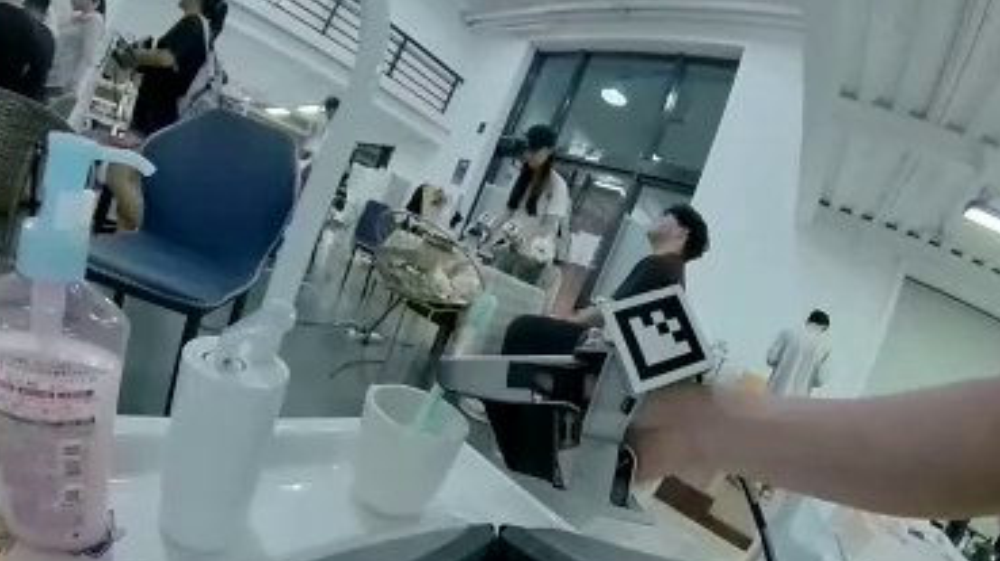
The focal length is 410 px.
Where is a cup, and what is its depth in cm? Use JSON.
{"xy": [407, 443], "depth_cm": 27.4}
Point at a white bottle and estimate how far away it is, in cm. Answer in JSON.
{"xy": [218, 437], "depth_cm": 17.5}
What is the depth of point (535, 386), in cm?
28.2
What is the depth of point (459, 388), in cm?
29.8
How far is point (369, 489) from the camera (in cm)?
28.0
